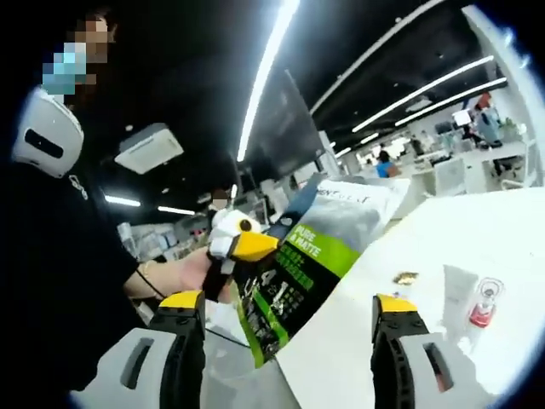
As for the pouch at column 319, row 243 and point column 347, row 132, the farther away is point column 347, row 132.
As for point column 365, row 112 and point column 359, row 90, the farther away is point column 365, row 112.
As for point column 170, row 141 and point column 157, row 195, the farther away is point column 157, row 195.
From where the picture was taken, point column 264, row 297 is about 13 cm away.
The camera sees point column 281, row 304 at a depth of 12 cm.
